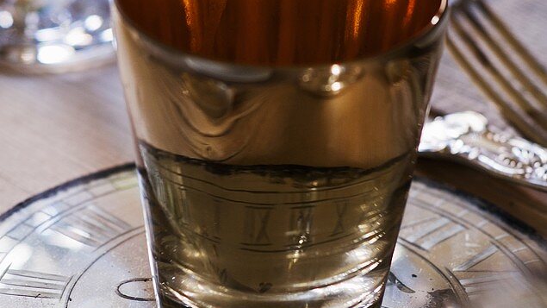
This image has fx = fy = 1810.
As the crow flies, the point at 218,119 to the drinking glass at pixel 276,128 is 1.2 centimetres.
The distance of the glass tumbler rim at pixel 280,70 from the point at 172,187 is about 4.1 centimetres.
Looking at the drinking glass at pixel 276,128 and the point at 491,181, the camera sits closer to the drinking glass at pixel 276,128.
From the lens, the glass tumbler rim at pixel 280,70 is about 34.6 centimetres away.
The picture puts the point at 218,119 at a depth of 35.6 centimetres.
